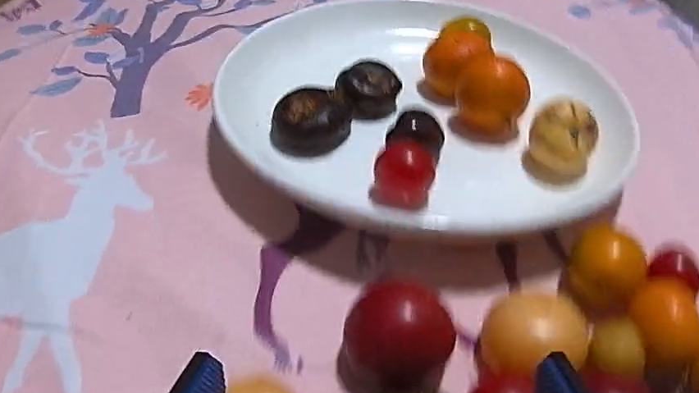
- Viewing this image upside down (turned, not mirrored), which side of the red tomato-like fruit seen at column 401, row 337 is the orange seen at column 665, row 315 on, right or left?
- left
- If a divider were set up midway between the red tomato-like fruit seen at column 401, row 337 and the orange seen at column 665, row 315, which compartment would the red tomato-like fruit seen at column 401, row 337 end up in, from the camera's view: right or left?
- left
